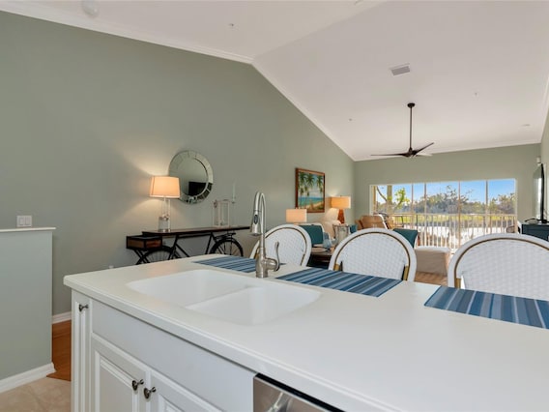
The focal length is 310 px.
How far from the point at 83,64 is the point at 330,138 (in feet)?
17.9

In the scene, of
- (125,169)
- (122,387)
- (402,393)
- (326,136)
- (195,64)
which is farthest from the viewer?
(326,136)

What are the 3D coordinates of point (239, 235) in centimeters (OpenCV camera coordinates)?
(-58, 49, 518)

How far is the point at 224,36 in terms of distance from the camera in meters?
4.13

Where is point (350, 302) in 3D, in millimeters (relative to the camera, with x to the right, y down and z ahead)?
(244, 309, 1003)

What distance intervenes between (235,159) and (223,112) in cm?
74

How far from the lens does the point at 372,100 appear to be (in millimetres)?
5638

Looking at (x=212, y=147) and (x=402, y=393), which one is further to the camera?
(x=212, y=147)

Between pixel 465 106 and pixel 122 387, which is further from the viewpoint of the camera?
pixel 465 106

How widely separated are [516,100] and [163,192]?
5675 mm

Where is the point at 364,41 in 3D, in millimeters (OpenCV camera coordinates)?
(1230, -2241, 4239)

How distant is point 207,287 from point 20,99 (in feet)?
9.74

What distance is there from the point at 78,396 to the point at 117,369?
1.42 feet

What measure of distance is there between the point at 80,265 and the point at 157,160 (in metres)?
1.52

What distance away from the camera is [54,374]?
7.46 ft

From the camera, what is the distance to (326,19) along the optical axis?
153 inches

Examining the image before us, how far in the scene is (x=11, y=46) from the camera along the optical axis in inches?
117

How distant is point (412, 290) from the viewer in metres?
1.14

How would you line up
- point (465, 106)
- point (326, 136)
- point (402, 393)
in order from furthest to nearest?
1. point (326, 136)
2. point (465, 106)
3. point (402, 393)

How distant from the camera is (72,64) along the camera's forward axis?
3350 mm

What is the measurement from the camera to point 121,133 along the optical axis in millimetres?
3728

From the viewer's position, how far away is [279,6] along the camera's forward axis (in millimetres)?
3474

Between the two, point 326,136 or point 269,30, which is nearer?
point 269,30
